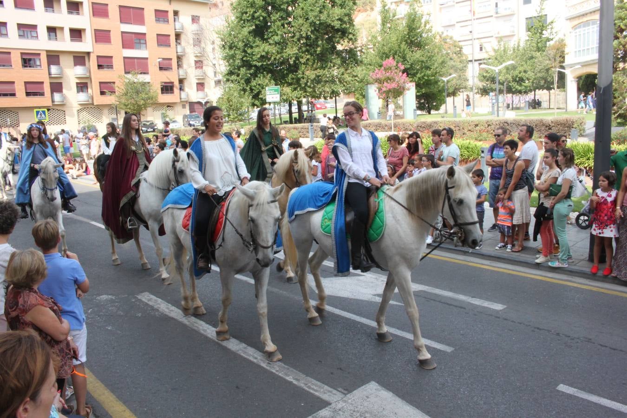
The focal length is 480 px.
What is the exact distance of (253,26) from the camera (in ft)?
121

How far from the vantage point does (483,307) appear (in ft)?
21.5

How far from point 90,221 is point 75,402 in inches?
394

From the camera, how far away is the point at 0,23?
5028 cm

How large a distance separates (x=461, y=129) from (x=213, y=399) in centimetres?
2518

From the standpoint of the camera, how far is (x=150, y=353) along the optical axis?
552 centimetres

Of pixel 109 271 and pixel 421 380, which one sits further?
pixel 109 271

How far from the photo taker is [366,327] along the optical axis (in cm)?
603

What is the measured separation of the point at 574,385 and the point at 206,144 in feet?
15.2

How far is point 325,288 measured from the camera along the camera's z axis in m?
7.58

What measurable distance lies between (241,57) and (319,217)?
3448 centimetres

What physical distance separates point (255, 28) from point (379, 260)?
1399 inches

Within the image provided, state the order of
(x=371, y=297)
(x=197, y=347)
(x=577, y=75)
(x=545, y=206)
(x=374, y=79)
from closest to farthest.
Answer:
(x=197, y=347)
(x=371, y=297)
(x=545, y=206)
(x=374, y=79)
(x=577, y=75)

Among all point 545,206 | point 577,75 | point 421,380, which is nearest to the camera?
point 421,380

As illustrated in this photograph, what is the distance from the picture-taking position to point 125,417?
14.1 ft

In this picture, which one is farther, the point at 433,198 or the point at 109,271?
the point at 109,271

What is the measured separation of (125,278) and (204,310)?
2.45 metres

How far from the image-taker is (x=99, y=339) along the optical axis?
5.96m

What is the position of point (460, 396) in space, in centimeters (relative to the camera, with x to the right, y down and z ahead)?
(134, 172, 441)

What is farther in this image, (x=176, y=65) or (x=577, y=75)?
(x=176, y=65)

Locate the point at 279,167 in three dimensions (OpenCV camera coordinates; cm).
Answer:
(-54, -67, 778)

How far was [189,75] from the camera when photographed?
6544 centimetres

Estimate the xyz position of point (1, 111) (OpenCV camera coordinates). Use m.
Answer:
(-34.17, -10.64, 52.66)
